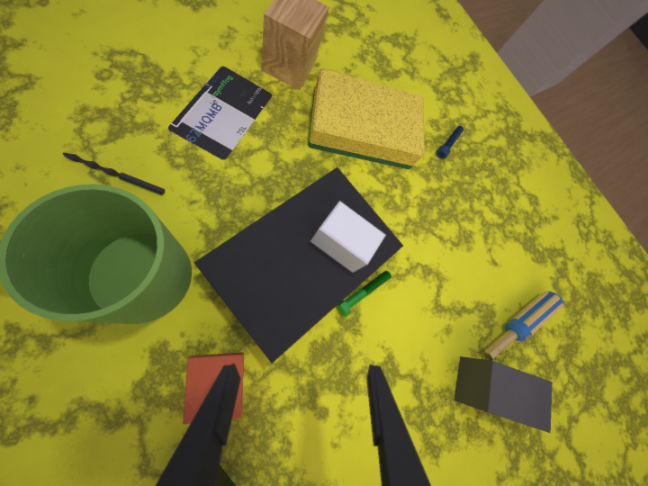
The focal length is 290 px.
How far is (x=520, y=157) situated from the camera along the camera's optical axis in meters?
0.338

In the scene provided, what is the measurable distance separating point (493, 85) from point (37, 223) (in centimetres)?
45.1

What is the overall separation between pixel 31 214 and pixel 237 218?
4.79 inches

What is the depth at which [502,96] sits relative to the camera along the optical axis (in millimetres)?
360

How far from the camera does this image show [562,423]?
25.8cm

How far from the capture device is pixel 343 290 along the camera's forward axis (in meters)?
0.206

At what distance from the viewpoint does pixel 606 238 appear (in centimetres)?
33.5

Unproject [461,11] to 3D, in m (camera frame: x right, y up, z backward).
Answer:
(0.181, 0.305, -0.388)

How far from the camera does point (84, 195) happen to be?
152mm

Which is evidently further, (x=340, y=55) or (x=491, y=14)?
(x=491, y=14)

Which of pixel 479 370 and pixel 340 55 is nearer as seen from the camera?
pixel 479 370

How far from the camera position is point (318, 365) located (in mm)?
224

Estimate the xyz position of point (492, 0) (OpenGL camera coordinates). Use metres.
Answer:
(0.859, 1.234, -1.498)

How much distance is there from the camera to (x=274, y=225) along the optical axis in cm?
20.7

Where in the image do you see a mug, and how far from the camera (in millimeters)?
(93, 258), 202 millimeters

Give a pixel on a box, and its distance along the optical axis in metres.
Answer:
(290, 265), 0.201 metres

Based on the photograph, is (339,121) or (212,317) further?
(339,121)

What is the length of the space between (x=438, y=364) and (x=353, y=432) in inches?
3.51

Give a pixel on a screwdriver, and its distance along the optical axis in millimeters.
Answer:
[526, 322], 256 millimeters

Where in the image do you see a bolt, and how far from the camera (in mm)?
[362,293], 237 mm

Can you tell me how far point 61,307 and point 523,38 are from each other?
1.737 meters

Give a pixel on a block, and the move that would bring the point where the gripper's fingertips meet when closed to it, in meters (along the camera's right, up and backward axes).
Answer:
(204, 379), offset (-0.067, -0.033, -0.063)
